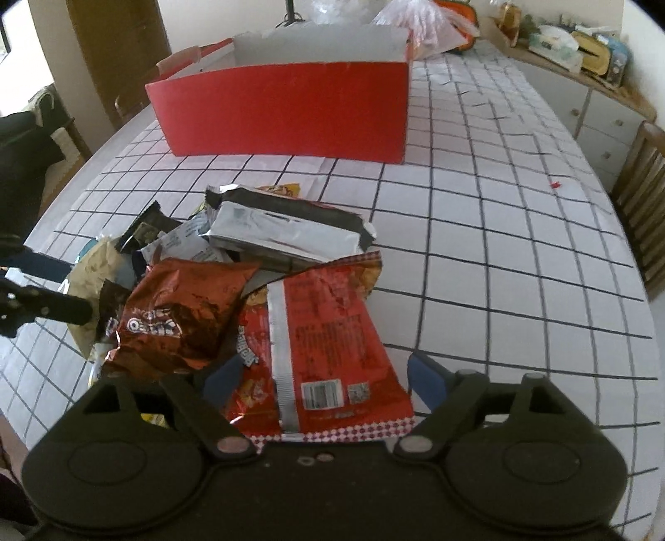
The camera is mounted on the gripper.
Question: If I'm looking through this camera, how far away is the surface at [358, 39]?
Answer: ~0.333 meters

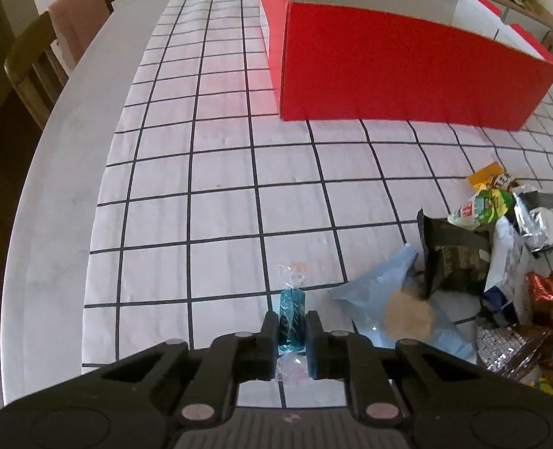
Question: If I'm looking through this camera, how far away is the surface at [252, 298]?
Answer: ~0.179 meters

